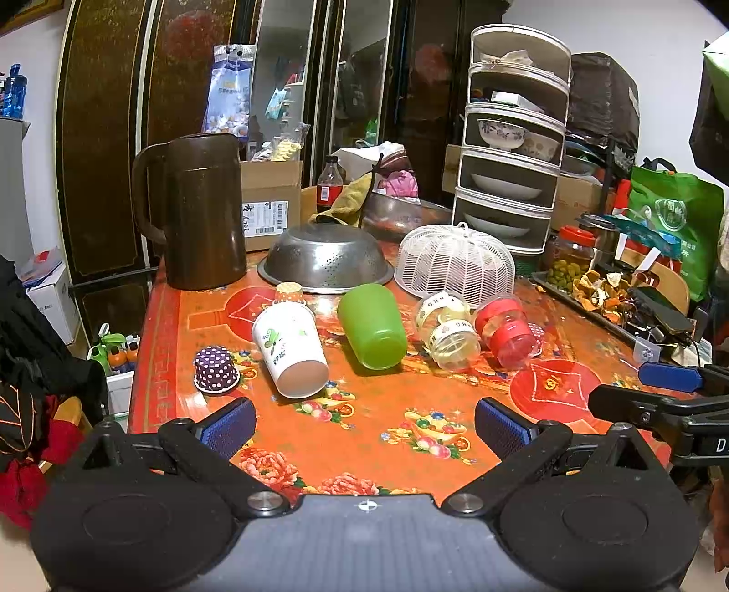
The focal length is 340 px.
estimated depth of the green plastic cup near (x=372, y=331):
13.6 inches
the brown jug near (x=201, y=210) rearward offset from the spot at (x=213, y=396):
6.3 inches
depth to the white paper cup near (x=290, y=349):
11.8 inches
d(the orange patterned table near (x=365, y=419), the brown jug near (x=201, y=210)):
16.0 inches
distance camera to the upturned steel colander near (x=326, y=260):
21.7 inches
camera-to-orange patterned table near (x=365, y=419) distance:
12.2 inches
closer to viewer the spot at (x=388, y=61) vs the tiered dish rack near (x=515, y=150):
the tiered dish rack near (x=515, y=150)
